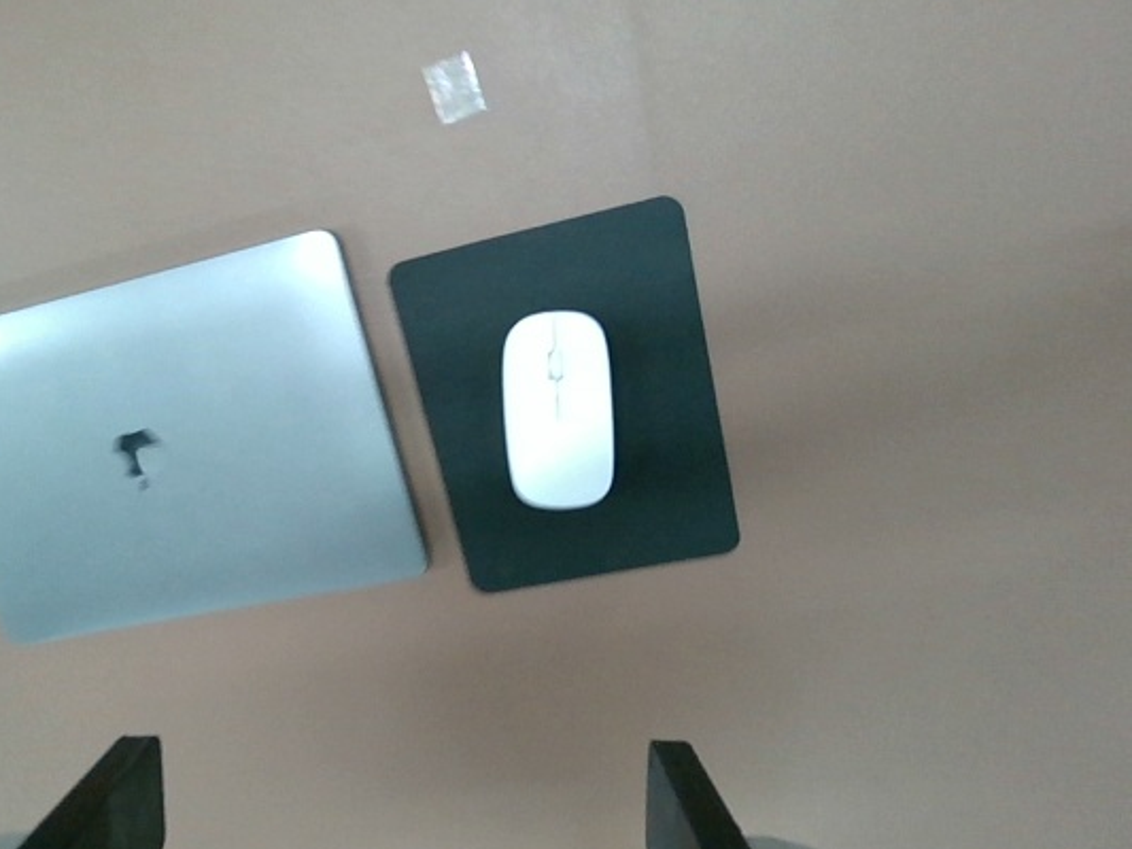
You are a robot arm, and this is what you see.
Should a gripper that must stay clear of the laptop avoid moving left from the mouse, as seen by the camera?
yes
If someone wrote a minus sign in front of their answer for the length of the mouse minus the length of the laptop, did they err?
no
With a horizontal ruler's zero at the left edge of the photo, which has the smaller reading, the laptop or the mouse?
the laptop
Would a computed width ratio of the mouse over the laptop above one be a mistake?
yes
